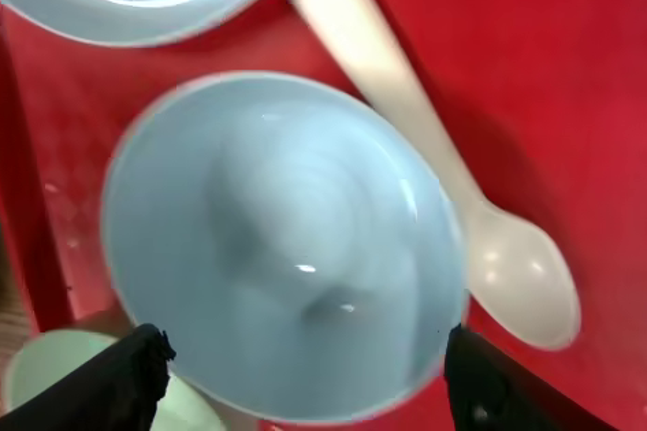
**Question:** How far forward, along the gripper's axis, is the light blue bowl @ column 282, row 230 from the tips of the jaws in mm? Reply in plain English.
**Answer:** Looking down the gripper's axis, the fingertips are behind the light blue bowl @ column 282, row 230 by 76 millimetres.

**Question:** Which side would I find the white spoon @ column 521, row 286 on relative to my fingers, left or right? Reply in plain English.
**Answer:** Relative to the gripper, the white spoon @ column 521, row 286 is on the right.

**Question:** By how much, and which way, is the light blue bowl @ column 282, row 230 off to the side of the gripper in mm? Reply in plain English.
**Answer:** To line the gripper up with the light blue bowl @ column 282, row 230, it needs to move 8 millimetres left.

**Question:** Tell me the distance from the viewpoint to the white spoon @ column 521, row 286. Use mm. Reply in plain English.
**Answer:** Measured from the camera, the white spoon @ column 521, row 286 is 154 millimetres away.

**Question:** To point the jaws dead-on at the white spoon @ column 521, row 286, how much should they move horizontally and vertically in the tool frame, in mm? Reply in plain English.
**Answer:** The alignment correction needed for the white spoon @ column 521, row 286 in the gripper's frame is 76 millimetres right and 26 millimetres down.

